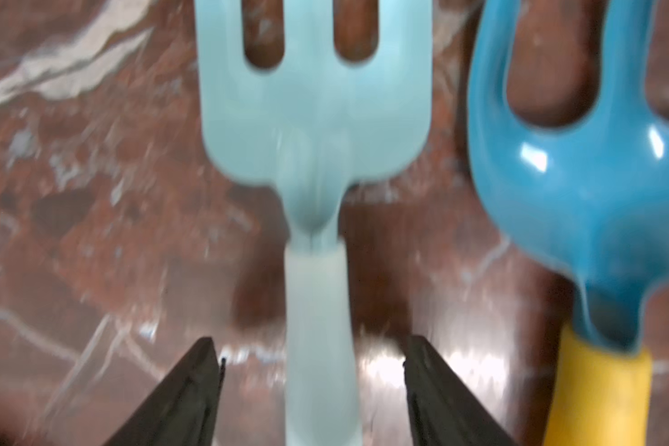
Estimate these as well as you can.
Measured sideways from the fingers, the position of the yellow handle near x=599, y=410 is 7.3 cm right.
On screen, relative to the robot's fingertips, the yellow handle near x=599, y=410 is lower.
